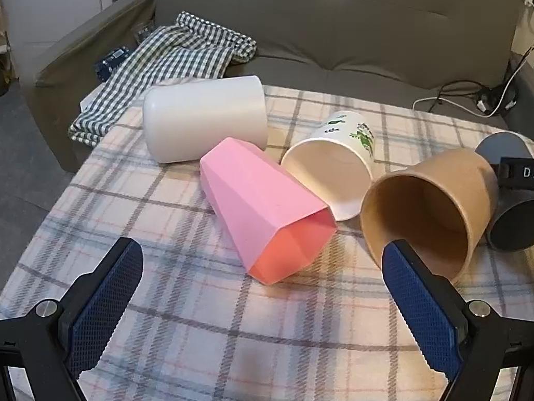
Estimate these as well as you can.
Question: What's the actual width across the pink hexagonal cup at (277, 223)? Use a full sentence.
Answer: To fit around the pink hexagonal cup at (277, 223), the fingers should spread 5.5 cm.

Question: real length of the pink hexagonal cup at (277, 223)? Use a full sentence.
Answer: The real-world length of the pink hexagonal cup at (277, 223) comes to approximately 10.7 cm.

